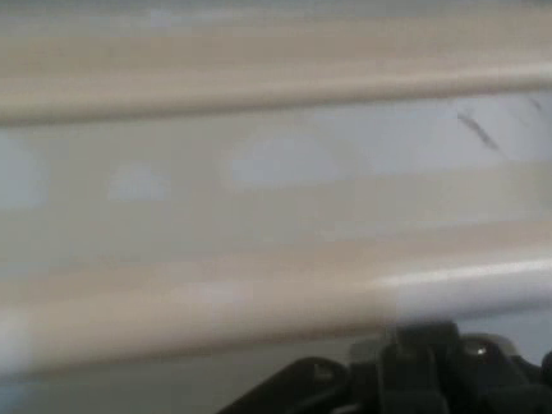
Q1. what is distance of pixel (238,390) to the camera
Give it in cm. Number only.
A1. 26.2

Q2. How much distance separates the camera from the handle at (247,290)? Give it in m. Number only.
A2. 0.144

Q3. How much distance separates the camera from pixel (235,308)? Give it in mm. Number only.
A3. 143

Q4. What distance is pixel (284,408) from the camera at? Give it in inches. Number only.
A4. 4.8

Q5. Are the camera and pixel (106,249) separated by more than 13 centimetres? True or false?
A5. true

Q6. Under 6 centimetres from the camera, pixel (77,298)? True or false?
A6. false

